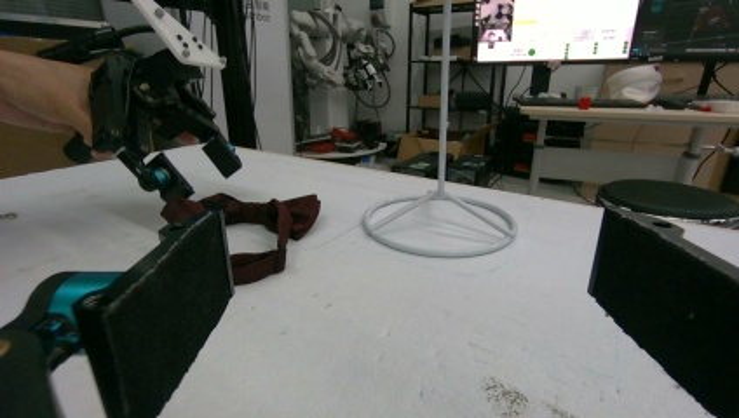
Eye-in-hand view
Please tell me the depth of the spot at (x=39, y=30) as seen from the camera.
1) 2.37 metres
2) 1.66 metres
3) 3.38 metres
2
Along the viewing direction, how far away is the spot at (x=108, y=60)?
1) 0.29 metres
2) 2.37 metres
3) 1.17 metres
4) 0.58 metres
1
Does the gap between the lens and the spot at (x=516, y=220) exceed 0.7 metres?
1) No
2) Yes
1
